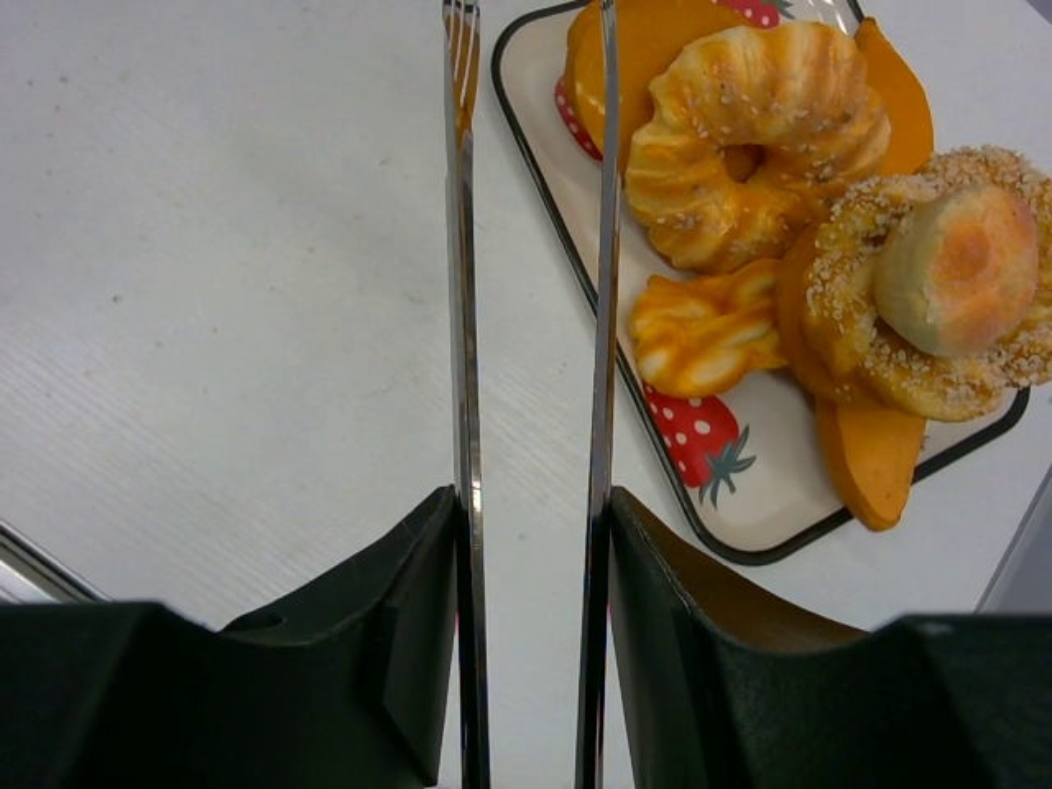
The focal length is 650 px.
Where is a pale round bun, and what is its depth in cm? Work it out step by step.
Pixel: (955, 272)
Endpoints: (908, 215), (1016, 323)
Size in the image = √((1016 − 908)² + (323 − 215)²) = 153 px
True size ≈ 5.8 cm
Depth = focal length × true size ÷ size in the image = 650 × 5.8 ÷ 153 = 24.6 cm
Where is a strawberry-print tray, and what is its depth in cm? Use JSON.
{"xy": [740, 452], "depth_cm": 38.8}
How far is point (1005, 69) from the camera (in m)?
0.469
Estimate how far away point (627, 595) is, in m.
0.117
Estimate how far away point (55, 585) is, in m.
0.310
